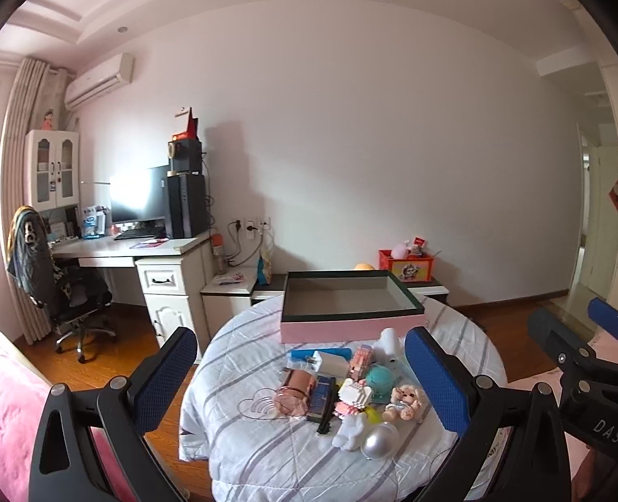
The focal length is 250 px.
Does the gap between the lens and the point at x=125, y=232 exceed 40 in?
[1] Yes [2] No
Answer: [1]
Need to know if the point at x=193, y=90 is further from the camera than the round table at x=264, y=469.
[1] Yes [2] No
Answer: [1]
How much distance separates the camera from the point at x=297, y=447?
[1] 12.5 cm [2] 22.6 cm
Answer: [2]
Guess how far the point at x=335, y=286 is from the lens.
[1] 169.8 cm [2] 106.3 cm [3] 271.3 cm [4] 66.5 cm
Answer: [4]
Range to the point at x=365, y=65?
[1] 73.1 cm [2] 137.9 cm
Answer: [2]
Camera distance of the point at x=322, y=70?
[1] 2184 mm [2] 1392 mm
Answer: [2]
